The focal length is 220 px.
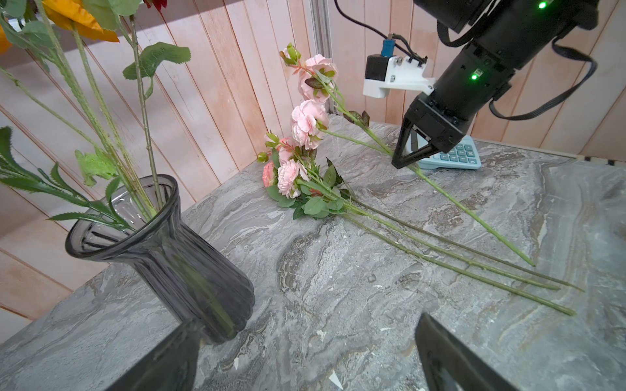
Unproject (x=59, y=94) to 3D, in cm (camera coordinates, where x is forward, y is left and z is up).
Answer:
(34.4, 39.0, 15.7)

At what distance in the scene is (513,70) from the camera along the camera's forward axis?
0.689 feet

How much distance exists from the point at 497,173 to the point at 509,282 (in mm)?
218

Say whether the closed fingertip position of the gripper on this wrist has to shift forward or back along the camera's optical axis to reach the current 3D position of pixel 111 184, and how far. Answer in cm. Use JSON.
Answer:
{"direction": "forward", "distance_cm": 10.2}

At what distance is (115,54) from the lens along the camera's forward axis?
0.376m

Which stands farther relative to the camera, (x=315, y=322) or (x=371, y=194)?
(x=371, y=194)

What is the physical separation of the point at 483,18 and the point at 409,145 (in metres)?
0.140

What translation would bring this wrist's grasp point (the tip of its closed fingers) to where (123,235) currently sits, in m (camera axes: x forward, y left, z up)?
(0.114, 0.176, 0.019)

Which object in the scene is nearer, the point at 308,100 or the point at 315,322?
the point at 315,322

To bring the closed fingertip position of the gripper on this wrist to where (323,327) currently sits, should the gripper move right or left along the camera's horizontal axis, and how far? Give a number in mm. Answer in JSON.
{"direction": "right", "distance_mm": 21}

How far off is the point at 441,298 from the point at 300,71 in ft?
1.222

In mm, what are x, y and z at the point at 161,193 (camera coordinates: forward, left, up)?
(225, 150, 7)

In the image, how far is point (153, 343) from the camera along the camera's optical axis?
13.02 inches

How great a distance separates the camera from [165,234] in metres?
0.191

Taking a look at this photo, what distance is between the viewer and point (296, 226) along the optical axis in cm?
43.5

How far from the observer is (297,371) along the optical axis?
0.271 metres

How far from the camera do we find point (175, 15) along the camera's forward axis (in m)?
0.425

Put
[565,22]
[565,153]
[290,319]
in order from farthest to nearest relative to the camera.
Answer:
[565,153]
[290,319]
[565,22]

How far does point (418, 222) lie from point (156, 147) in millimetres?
534

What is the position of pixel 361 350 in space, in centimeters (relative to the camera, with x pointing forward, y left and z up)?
(27.2, -6.7, -17.5)

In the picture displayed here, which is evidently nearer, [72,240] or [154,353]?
[154,353]

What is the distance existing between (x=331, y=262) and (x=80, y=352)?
16.60 inches

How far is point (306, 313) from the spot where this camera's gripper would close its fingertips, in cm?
24.3

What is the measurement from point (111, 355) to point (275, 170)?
39.6cm

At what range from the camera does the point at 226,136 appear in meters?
0.568

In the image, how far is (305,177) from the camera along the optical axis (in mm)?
430

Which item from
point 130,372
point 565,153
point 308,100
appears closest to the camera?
point 130,372
